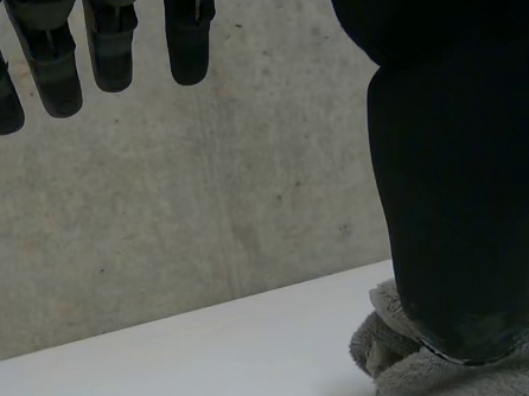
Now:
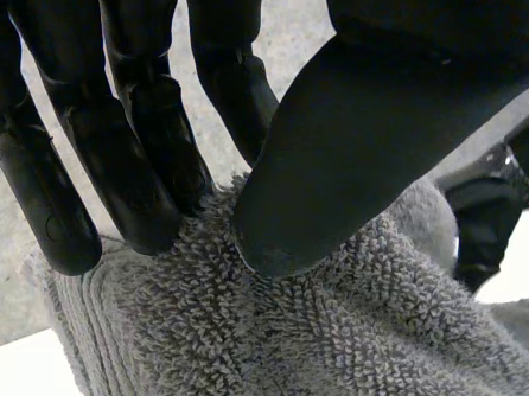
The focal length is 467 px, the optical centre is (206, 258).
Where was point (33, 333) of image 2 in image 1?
[121, 328]
